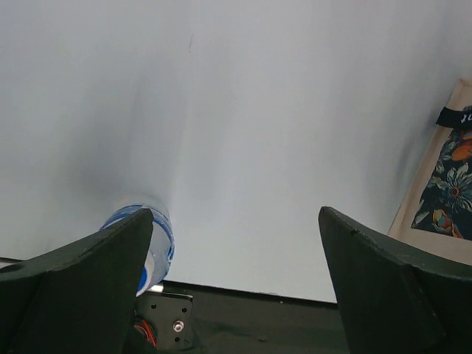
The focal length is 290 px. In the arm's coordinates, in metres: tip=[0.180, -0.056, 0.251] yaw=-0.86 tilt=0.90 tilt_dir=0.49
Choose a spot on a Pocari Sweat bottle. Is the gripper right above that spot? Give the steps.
Pocari Sweat bottle: pixel (159, 256)
Where the gripper would land: (188, 190)
Gap right in the picture: about -0.038 m
Gap up in the picture: about -0.039 m
Picture right, in the arm's axes = (cos(yaw), sin(yaw)) = (cos(-0.86), sin(-0.86)) = (0.652, -0.758)
Picture up, in the arm's axes = (-sin(yaw), cos(yaw)) = (0.758, 0.652)
Move = gap right * picture right + gap up * picture up = -0.038 * (0.652, -0.758) + (-0.039) * (0.758, 0.652) = (-0.054, 0.003) m
Goal = tip + move = (0.180, -0.056) + (-0.054, 0.003) = (0.126, -0.053) m
Distance to move = sqrt((-0.054)^2 + 0.003^2) = 0.054 m
Lined up (within 0.02 m)? 0.054 >= 0.02, so no
